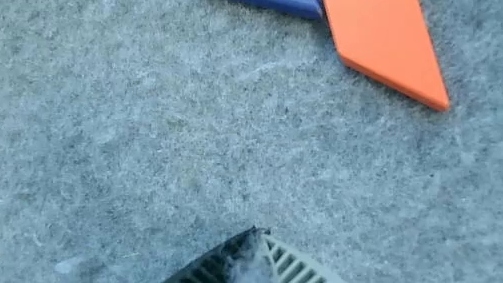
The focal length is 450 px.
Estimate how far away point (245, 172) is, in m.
0.144
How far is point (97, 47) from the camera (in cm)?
16.4
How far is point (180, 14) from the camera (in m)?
0.155
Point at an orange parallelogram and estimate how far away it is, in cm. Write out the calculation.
Pixel: (371, 0)
Endpoints: (332, 33), (420, 7)
Size in the image = sqrt((420 - 332)^2 + (33 - 7)^2) = 92 px
Actual size ≈ 2.5 cm
Distance = focal length * actual size / size in the image = 450 * 2.5 / 92 = 12.2 cm
